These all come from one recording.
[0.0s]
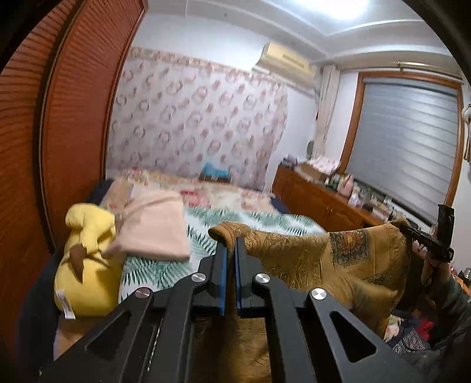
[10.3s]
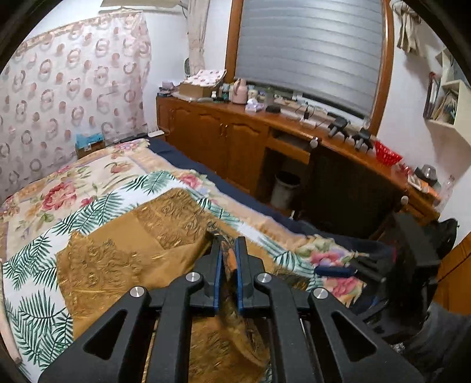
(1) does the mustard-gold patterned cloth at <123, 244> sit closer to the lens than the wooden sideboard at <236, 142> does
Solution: yes
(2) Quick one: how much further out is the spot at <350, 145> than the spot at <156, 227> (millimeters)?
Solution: 737 mm
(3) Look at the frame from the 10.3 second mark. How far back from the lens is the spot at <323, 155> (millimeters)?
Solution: 640 mm
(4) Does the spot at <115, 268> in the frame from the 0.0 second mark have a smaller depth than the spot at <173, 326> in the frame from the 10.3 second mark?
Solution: no
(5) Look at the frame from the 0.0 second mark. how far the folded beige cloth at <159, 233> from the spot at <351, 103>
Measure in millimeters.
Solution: 2474 mm
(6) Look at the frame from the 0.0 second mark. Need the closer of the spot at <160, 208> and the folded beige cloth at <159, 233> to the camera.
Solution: the folded beige cloth at <159, 233>
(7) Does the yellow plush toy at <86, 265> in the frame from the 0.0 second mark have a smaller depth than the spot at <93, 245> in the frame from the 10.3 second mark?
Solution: no
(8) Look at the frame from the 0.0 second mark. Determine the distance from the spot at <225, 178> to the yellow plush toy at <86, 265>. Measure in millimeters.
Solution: 1888 mm
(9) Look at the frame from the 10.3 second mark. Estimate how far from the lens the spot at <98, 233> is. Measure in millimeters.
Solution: 278 mm
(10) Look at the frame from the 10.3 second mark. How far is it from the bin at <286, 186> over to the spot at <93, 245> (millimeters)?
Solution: 1362 mm
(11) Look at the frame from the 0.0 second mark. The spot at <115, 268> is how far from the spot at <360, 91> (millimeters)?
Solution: 2666 mm
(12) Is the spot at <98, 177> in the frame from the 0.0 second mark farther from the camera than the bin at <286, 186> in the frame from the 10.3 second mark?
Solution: no
